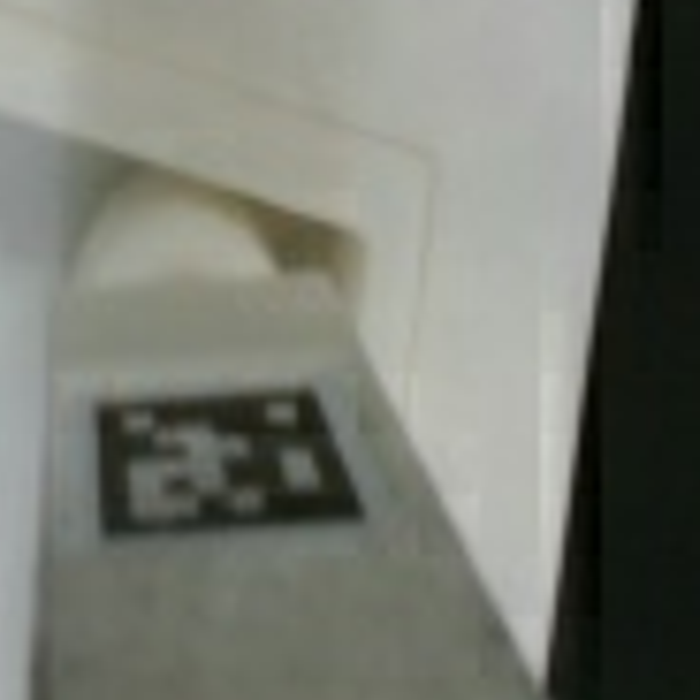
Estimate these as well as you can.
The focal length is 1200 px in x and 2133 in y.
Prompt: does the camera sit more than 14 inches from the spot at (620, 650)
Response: No

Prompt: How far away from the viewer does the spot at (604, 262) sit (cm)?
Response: 17.8 centimeters

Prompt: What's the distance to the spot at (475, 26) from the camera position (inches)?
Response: 5.6 inches

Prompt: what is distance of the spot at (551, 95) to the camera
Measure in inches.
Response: 5.7 inches

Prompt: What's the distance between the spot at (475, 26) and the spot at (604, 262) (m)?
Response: 0.044 meters

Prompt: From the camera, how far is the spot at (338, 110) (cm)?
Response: 14.1 centimeters

